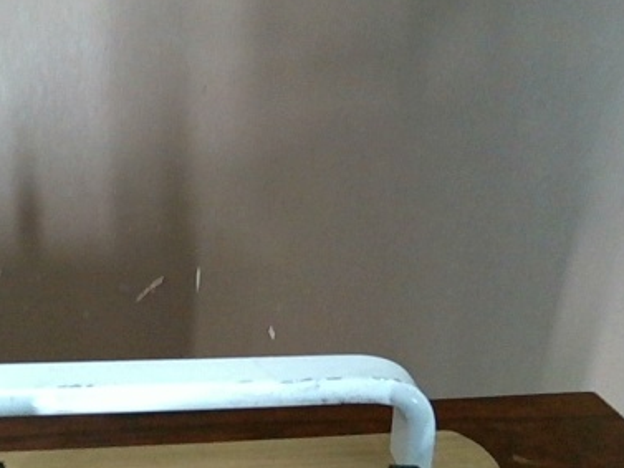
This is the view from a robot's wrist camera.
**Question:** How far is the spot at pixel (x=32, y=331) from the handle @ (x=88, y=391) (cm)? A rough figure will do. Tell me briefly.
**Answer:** Estimated: 17 cm.

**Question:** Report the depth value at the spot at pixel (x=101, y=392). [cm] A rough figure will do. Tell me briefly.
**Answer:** Somewhere near 14 cm.

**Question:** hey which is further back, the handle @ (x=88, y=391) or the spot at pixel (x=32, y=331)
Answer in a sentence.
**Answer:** The spot at pixel (x=32, y=331) is farther.

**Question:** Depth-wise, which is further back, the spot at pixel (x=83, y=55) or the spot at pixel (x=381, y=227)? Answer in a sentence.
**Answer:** The spot at pixel (x=381, y=227) sits farther back.

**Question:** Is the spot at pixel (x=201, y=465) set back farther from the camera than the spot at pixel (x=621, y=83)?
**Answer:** Nope

